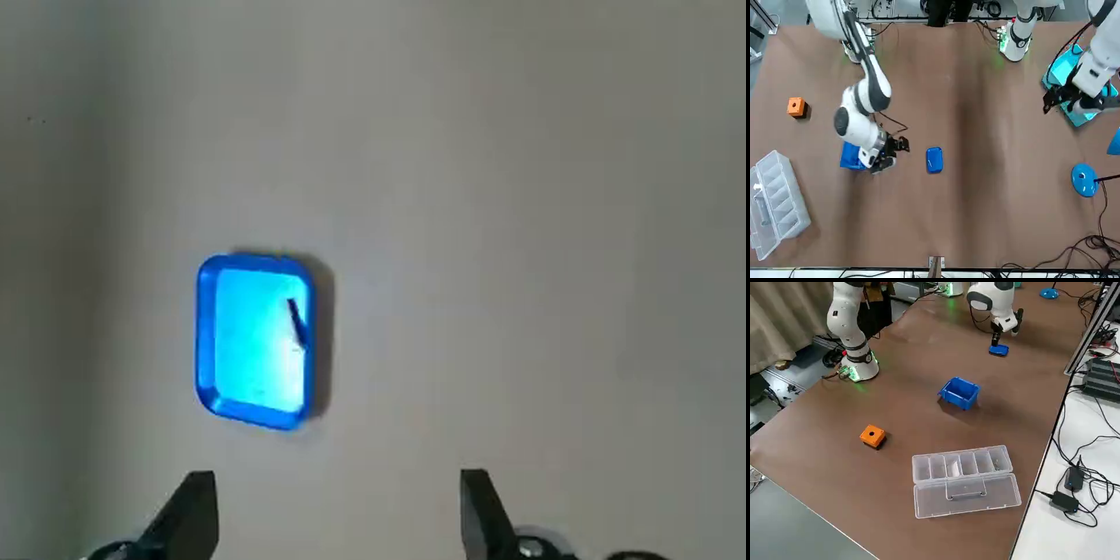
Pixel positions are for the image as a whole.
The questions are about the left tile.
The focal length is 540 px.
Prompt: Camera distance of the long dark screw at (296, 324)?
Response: 13.0 in.

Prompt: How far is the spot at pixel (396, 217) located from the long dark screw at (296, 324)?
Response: 3.6 in.

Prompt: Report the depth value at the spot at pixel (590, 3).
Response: 10.2 in.

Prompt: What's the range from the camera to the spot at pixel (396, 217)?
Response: 12.1 in.

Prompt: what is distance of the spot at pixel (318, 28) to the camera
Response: 12.5 in.

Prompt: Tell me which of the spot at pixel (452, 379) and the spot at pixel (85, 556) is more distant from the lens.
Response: The spot at pixel (85, 556).

